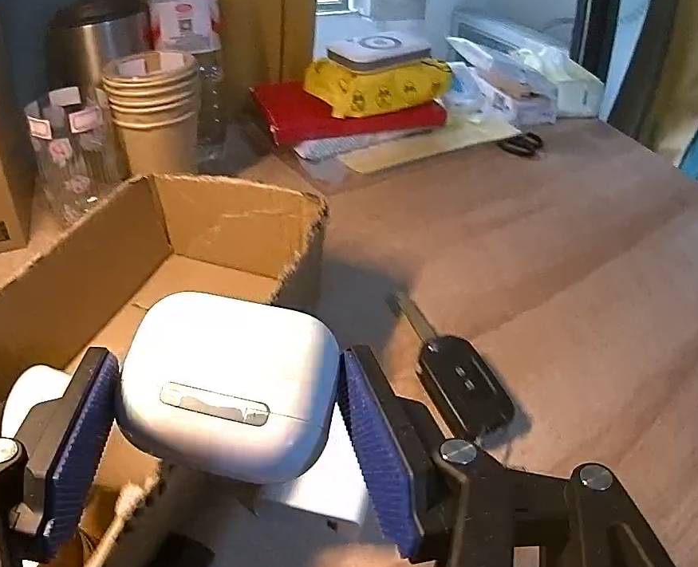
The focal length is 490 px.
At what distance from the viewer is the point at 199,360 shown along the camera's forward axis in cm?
10.7

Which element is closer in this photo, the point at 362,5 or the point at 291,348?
the point at 291,348

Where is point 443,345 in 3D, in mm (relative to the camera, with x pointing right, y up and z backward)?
(53, -35, -272)

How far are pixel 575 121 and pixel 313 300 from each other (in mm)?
467

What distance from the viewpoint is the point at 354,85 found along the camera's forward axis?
415 millimetres

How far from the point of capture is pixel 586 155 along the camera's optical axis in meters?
0.495

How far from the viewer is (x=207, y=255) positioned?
0.320m

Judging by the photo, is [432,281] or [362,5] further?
[362,5]

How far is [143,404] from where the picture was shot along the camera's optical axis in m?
0.100

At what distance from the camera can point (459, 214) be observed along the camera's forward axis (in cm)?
39.5

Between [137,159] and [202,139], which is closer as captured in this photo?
[137,159]

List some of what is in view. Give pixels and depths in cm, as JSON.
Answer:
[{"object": "cardboard box", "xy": [108, 263], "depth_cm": 26.8}, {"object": "tabletop", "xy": [594, 311], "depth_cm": 32.2}, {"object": "white earbud case", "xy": [227, 387], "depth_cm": 10.4}, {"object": "black car key", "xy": [463, 391], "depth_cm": 25.0}]

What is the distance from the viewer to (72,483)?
0.074 m

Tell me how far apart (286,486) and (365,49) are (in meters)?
0.381

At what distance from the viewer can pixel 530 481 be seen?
0.083 meters

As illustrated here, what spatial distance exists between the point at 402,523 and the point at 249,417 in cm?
4.1

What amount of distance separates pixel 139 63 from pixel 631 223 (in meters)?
0.449

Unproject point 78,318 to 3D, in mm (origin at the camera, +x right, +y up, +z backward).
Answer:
(-152, -23, -251)
